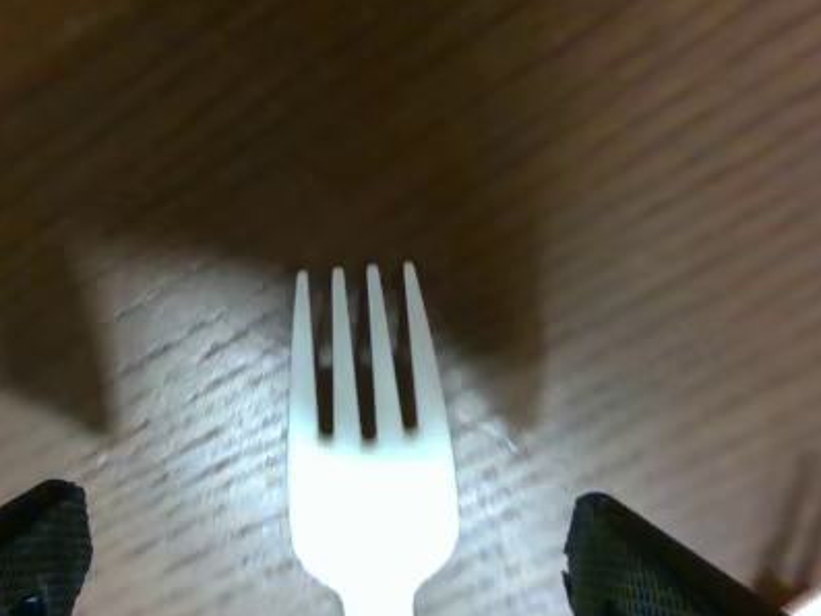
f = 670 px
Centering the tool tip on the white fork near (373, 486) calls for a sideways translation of 0.008 metres right.
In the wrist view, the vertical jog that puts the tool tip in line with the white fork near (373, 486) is 0.005 metres up.
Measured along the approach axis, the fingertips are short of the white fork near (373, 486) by 0.006 metres.
